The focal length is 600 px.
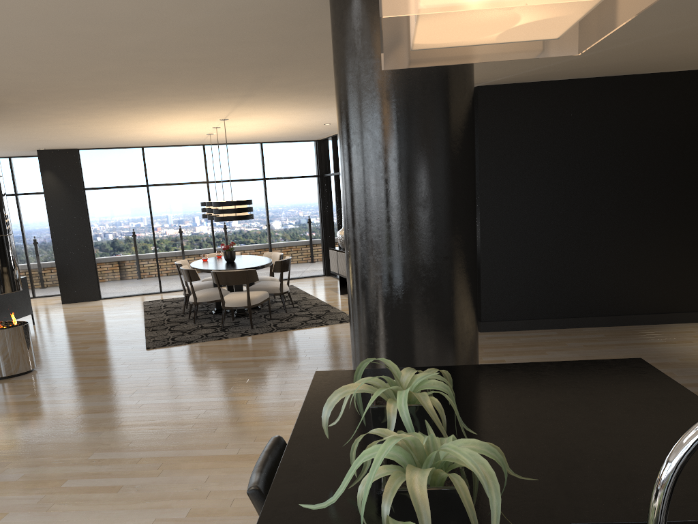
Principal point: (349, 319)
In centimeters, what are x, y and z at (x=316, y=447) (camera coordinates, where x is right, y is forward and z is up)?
(-8, 157, -33)

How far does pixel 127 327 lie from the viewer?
8579mm

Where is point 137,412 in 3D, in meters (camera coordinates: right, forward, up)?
(-1.79, 5.08, -0.78)

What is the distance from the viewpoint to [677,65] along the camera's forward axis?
6.01m

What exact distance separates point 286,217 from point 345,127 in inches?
365

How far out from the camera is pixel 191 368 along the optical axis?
632 centimetres

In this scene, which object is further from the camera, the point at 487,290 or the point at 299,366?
the point at 487,290

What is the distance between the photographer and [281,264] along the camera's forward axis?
865 centimetres

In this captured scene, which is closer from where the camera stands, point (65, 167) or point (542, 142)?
point (542, 142)

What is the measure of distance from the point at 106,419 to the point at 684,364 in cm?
508

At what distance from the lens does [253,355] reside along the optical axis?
6.68 meters

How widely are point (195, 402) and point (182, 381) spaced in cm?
71

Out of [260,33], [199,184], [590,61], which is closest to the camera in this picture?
[260,33]

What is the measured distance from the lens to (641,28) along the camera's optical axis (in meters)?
4.37

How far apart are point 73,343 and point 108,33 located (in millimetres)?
5088

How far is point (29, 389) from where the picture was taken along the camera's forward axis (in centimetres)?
591

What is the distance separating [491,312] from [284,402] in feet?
9.92

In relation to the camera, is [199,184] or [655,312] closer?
[655,312]

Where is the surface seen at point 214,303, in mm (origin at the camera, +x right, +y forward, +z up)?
(-2232, 9977, 261)

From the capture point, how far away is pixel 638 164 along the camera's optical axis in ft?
21.5

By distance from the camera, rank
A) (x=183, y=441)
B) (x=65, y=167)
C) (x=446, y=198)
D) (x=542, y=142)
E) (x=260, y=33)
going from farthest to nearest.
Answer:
1. (x=65, y=167)
2. (x=542, y=142)
3. (x=183, y=441)
4. (x=260, y=33)
5. (x=446, y=198)

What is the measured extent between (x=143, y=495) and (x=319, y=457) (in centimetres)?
253

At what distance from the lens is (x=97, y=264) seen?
11.2 meters
